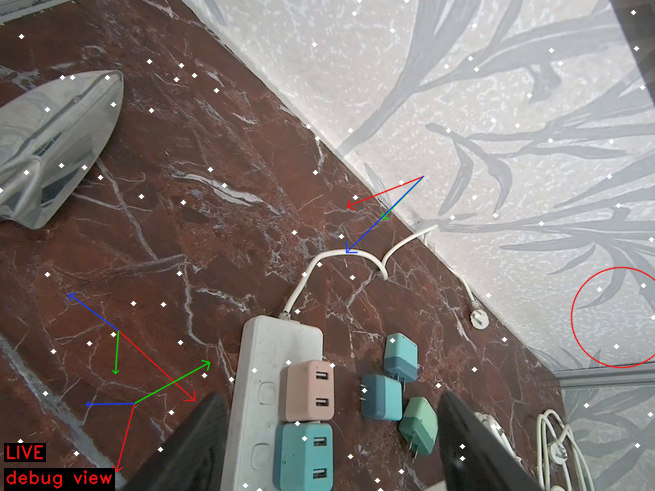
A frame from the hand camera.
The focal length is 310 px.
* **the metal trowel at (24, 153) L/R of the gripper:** left
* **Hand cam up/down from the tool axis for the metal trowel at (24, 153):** up
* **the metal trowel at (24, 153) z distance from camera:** 224mm
